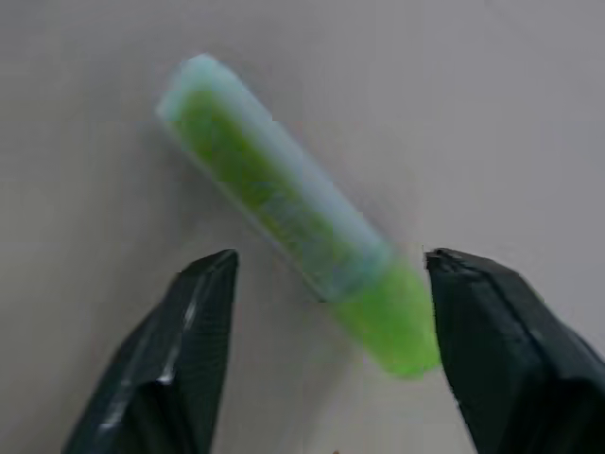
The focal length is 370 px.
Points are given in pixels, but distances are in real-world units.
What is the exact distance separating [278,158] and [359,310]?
5.2cm

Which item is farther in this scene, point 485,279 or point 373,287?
point 373,287

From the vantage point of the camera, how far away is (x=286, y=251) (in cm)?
11.4

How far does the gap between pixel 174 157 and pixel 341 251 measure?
59mm

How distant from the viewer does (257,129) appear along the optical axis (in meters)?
0.109

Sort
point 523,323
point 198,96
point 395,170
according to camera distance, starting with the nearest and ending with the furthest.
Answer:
point 523,323, point 198,96, point 395,170

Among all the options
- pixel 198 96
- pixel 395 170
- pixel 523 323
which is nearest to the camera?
pixel 523 323

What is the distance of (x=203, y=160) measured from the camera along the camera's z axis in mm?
109

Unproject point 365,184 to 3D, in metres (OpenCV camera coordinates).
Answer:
(0.025, -0.015, 0.137)

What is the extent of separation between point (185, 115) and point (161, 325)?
64mm

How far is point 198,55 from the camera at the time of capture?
12.3 cm

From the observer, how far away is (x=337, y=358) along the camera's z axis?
11.6 centimetres

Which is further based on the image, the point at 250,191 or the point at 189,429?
the point at 250,191

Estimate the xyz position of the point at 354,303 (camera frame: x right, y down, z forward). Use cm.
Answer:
(1.7, 2.3, 11.3)

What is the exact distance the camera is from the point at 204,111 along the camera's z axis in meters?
0.105

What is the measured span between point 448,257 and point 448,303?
0.012 m

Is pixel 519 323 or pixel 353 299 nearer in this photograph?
pixel 519 323

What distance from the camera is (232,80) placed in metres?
0.111

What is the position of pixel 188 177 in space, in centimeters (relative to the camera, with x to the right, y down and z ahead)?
(-3.4, -1.5, 11.6)

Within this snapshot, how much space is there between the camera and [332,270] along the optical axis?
0.368ft

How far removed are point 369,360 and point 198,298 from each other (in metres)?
0.071

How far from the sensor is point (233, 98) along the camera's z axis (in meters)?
0.109

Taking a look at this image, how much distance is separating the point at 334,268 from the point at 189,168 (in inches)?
2.14
